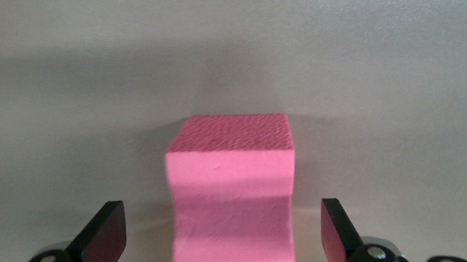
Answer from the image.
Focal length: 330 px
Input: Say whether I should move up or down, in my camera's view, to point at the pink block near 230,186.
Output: Up.
